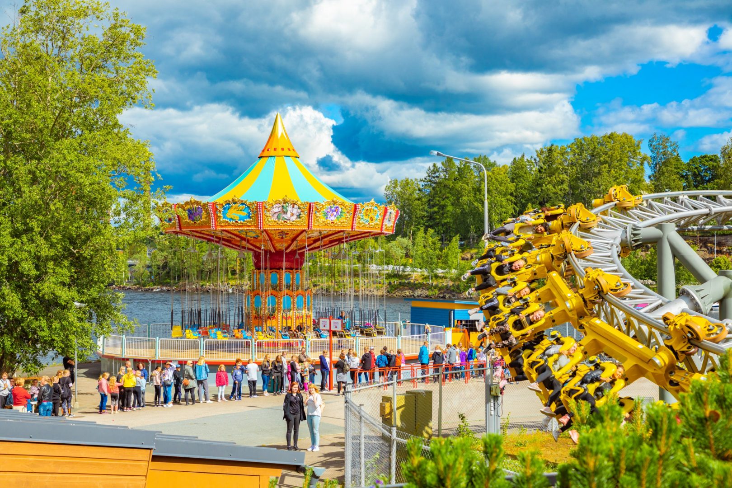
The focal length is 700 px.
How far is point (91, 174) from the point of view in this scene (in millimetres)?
19672

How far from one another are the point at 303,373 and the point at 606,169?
64.0 metres

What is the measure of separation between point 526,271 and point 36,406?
11.7 m

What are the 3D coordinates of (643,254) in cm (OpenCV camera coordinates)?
(2972, 109, 7469)

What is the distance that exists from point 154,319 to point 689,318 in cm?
5696

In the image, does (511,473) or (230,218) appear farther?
(230,218)

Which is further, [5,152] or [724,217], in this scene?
[5,152]

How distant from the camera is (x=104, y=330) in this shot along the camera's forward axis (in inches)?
825

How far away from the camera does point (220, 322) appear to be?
96.3ft

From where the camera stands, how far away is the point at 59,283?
19516 millimetres

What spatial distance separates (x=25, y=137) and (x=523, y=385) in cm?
1579

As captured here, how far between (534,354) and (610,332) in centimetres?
140

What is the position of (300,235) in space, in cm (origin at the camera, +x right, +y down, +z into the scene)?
(-276, -37, 2930)

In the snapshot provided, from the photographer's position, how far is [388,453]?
10383mm

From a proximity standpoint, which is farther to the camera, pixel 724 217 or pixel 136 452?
pixel 724 217

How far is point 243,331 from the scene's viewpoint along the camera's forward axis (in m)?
29.1

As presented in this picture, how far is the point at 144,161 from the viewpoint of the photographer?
2428 cm

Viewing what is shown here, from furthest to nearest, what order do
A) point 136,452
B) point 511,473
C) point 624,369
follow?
point 624,369 > point 136,452 > point 511,473

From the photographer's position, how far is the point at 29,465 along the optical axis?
21.2 feet

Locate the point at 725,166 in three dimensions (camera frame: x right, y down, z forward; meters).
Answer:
(37.66, -8.12, 73.00)

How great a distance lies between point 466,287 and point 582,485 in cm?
7398

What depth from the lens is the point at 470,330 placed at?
2827 centimetres

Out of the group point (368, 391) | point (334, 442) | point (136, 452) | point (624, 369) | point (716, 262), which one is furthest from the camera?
point (716, 262)
